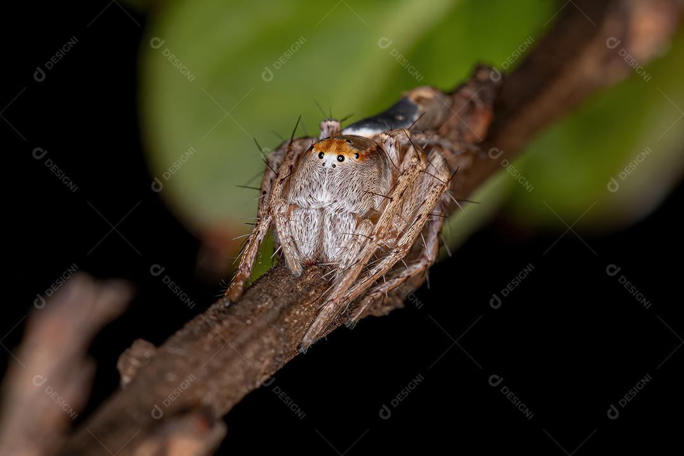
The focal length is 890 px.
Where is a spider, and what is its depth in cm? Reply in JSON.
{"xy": [353, 206], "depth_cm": 3.5}
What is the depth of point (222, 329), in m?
0.030
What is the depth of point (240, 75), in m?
0.051
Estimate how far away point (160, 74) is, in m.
0.050
